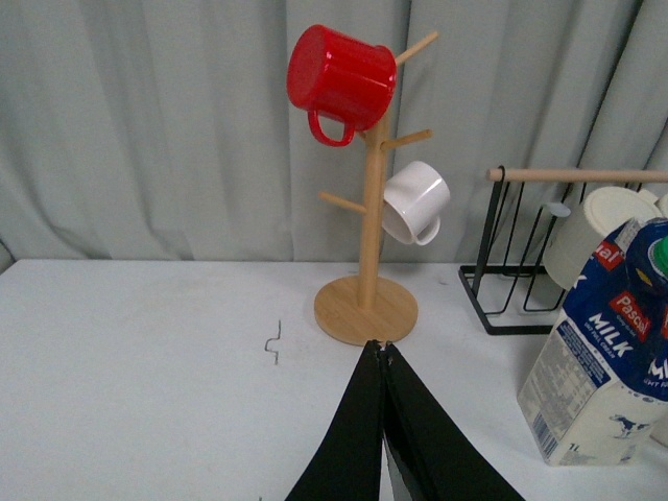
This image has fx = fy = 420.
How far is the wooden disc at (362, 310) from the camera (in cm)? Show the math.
Actual size ≈ 12.2 cm
Endpoints: (315, 310), (418, 310)
Size in the image = 418 - 315 = 103 px
Distance = focal length · actual size / size in the image = 420 · 12.2 / 103 = 49.7 cm
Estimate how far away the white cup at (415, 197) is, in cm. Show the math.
Actual size ≈ 9.0 cm
Endpoints: (400, 241), (427, 164)
Size in the image = √((427 - 400)² + (241 - 164)²) = 82 px
Distance = focal length · actual size / size in the image = 420 · 9.0 / 82 = 46.1 cm
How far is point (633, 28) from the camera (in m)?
0.414
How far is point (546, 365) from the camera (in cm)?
35.9
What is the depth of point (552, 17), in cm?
41.4
